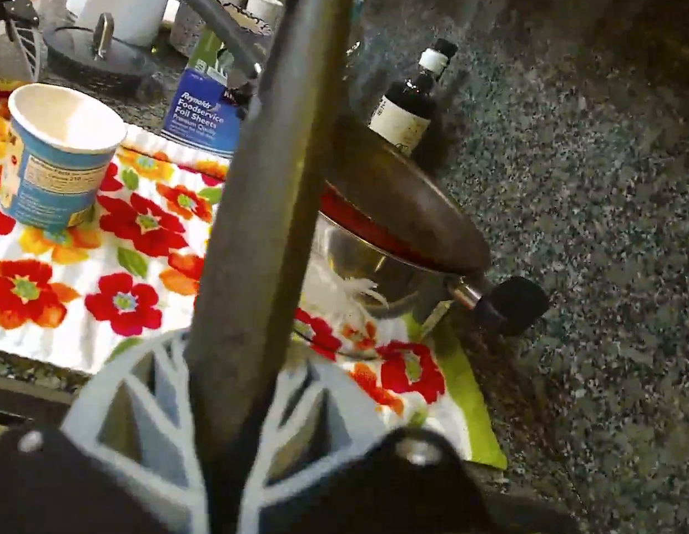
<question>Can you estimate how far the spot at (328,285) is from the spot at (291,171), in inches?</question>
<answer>12</answer>
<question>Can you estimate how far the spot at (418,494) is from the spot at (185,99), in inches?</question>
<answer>21</answer>
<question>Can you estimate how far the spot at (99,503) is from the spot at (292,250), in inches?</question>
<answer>2</answer>
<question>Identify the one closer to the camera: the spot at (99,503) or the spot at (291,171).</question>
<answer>spot at (99,503)</answer>
